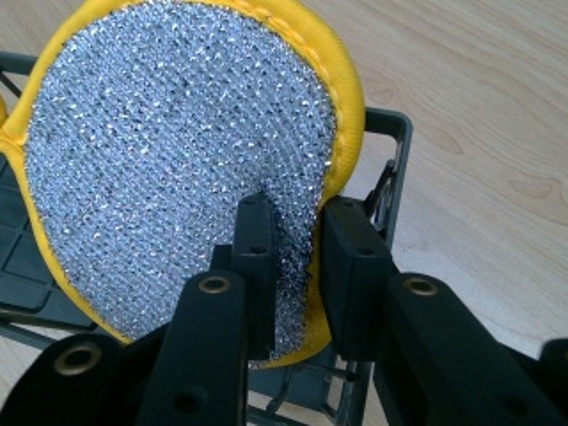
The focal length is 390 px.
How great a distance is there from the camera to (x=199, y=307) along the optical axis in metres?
0.064

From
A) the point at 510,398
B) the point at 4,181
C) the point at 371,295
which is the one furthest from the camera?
the point at 4,181

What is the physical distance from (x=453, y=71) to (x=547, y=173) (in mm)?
82

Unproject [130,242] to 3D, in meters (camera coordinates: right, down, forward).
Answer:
(-0.043, 0.008, 0.106)

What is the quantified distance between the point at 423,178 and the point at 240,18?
0.161 m

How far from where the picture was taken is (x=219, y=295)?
6.7cm

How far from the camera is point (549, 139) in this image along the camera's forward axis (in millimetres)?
225

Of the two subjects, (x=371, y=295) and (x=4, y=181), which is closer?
(x=371, y=295)

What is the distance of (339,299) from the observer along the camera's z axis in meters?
0.080

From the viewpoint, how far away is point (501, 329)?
18.9cm

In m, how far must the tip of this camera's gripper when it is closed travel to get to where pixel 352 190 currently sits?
0.115

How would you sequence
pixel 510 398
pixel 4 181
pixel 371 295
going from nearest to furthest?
pixel 510 398
pixel 371 295
pixel 4 181

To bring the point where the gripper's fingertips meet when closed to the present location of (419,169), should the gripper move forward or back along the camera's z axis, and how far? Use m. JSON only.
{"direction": "forward", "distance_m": 0.110}

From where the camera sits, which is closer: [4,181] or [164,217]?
[164,217]

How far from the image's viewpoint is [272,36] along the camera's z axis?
0.291 ft

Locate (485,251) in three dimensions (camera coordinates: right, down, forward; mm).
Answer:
(104, 20, 204)

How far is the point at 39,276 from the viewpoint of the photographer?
18.2cm

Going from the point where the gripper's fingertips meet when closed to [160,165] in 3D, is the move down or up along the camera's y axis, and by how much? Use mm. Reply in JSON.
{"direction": "up", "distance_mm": 19}

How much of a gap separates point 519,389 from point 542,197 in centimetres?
19.8

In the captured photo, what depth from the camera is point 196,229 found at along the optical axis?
0.102 meters

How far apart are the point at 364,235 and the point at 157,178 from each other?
5.4 centimetres

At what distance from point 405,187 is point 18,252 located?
8.08 inches

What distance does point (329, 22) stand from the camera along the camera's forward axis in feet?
0.881

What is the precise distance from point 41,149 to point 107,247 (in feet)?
0.105

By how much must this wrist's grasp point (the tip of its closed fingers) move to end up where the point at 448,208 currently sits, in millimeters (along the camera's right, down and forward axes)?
(86, -9, 101)

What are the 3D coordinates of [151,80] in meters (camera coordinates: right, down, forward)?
(-0.032, -0.032, 0.093)

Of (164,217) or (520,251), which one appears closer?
(164,217)
